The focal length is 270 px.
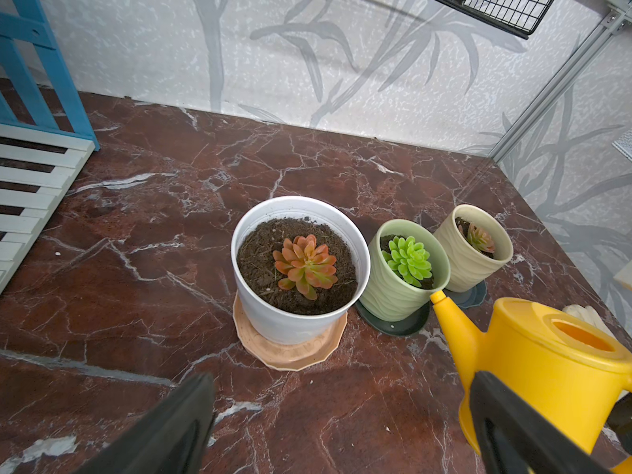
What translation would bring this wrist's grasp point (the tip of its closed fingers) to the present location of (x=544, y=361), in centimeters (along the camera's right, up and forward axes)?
(16.2, -3.7, 8.8)

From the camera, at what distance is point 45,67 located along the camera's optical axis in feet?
1.052

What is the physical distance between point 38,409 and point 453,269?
46.3 cm

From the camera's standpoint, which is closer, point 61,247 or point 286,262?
point 286,262

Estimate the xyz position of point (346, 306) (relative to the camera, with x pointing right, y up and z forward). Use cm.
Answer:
(2.7, -5.5, 22.3)

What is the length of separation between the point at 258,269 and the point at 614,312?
2.661 ft

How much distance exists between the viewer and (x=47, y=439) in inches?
9.13

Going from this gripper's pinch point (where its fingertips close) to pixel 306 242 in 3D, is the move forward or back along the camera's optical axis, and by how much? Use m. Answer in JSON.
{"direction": "forward", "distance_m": 0.176}

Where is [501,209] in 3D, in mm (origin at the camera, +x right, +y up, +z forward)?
(462, 64, 618)

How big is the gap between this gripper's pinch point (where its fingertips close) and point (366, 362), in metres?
0.257

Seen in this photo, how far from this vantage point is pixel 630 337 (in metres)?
0.483

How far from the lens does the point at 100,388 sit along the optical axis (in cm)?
25.7

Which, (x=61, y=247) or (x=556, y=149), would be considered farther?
(x=556, y=149)

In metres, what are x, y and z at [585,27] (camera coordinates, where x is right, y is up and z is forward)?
(0.617, 0.448, 0.548)

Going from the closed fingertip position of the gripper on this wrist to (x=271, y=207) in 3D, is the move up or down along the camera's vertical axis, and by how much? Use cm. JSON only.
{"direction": "up", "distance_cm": 7.8}

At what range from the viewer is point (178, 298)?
1.039 ft

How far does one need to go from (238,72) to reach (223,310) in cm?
41.3

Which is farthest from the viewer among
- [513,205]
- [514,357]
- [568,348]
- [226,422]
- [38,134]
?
[513,205]

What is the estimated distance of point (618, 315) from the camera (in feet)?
1.787

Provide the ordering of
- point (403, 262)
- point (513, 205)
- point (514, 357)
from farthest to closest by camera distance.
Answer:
1. point (513, 205)
2. point (403, 262)
3. point (514, 357)

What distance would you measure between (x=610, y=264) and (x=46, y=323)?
3.216 feet

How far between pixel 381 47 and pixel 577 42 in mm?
496

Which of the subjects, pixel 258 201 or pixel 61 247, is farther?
pixel 258 201

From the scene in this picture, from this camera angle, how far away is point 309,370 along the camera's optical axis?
0.306m

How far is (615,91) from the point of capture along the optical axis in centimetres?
54.2

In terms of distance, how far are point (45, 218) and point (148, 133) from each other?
7.47 inches

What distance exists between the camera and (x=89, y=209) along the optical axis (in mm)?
350
